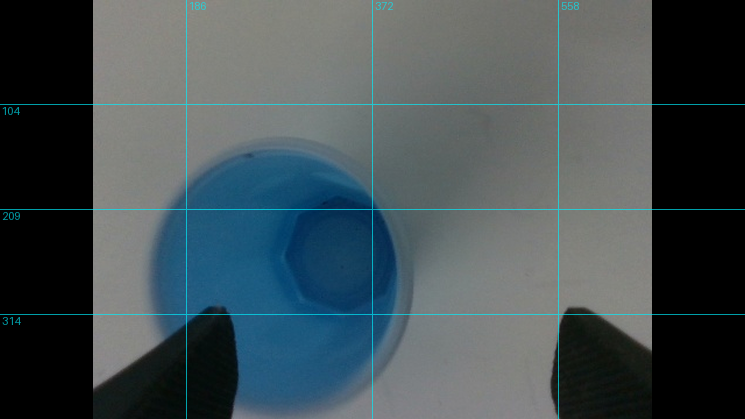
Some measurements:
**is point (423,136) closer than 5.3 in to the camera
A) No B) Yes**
A)

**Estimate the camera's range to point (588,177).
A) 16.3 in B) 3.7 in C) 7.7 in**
C)

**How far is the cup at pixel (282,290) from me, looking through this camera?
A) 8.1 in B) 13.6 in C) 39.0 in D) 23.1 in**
A)

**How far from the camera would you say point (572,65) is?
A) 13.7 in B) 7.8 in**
B)

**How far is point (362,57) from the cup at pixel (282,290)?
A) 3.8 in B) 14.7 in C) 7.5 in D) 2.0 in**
A)

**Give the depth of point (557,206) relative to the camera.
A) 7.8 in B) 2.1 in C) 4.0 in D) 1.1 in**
A)

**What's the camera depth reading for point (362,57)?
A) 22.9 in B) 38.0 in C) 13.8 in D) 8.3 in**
D)

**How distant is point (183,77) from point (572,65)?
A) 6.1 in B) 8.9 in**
A)

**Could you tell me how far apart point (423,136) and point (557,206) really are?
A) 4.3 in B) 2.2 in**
B)

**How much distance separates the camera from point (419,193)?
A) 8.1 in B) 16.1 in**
A)

